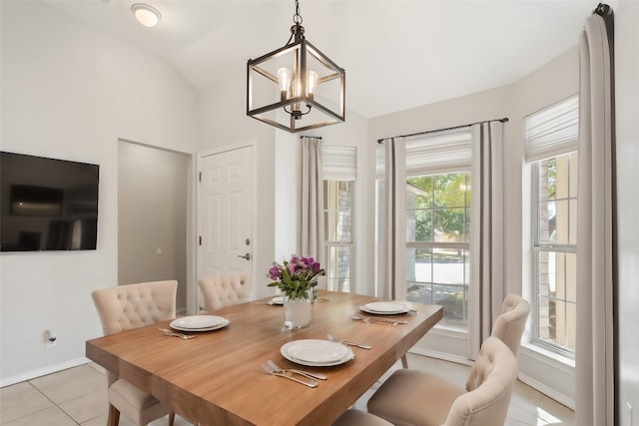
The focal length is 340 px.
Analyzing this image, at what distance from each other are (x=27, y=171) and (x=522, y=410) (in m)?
4.30

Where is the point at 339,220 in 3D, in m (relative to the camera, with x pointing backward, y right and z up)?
(-3.91, 0.24, -0.09)

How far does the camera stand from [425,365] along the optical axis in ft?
10.4

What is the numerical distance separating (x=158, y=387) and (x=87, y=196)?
9.06 ft

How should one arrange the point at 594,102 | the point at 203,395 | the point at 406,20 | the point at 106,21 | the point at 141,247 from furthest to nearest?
the point at 141,247
the point at 106,21
the point at 406,20
the point at 594,102
the point at 203,395

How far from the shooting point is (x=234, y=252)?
151 inches

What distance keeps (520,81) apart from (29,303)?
4.61 m

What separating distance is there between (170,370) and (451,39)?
3.01 meters

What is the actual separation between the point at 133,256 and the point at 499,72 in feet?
15.5

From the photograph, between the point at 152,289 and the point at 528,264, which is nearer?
the point at 152,289

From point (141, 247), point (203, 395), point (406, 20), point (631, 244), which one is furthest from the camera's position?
point (141, 247)

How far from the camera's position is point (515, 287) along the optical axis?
9.59 ft

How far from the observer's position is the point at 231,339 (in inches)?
61.3

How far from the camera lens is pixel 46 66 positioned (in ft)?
9.86

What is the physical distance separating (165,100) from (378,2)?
261cm

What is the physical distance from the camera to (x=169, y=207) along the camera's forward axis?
4926mm

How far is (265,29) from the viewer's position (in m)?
3.24

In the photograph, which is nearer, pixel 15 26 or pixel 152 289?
pixel 152 289

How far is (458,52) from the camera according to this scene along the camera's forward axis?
286cm

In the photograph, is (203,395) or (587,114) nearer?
(203,395)

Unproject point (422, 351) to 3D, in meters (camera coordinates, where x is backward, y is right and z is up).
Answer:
(-3.46, 1.06, -1.42)

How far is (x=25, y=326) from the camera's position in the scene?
285 cm

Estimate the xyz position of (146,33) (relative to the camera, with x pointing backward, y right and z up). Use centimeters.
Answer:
(-348, -179, 185)
